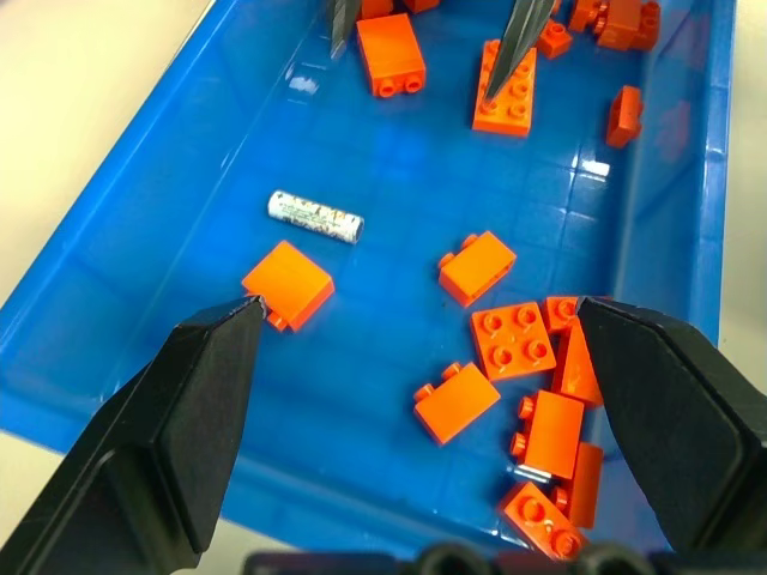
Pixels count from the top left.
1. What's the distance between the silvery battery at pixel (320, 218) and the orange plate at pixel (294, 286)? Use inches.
My estimate is 1.4in.
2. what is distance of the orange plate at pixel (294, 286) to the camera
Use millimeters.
Estimated at 198mm.
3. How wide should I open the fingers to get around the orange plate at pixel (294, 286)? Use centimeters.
That'd be about 3.1cm.
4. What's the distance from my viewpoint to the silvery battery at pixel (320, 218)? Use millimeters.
That's 211mm.
